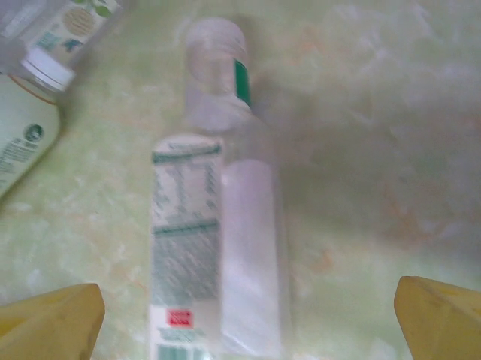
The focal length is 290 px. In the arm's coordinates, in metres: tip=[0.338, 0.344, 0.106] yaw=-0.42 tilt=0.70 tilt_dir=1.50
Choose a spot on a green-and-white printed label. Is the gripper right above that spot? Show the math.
Green-and-white printed label: at (77, 22)
Where the gripper would land: (289, 270)
Offset right in the picture ≈ -0.145 m
Offset up in the picture ≈ 0.185 m
Picture right, in the arm's axes = (cos(yaw), sin(yaw)) = (cos(-0.42), sin(-0.42)) = (0.913, -0.408)
Picture up, in the arm's axes = (-sin(yaw), cos(yaw)) = (0.408, 0.913)
Move = offset right × picture right + offset up × picture up = -0.145 × (0.913, -0.408) + 0.185 × (0.408, 0.913) = (-0.057, 0.228) m
New position = tip + move = (0.338, 0.344) + (-0.057, 0.228) = (0.281, 0.572) m
Distance to move = √((-0.057)² + 0.228²) = 0.235 m
Lined up (within 0.02 m)? 0.235 ≥ 0.02, so no
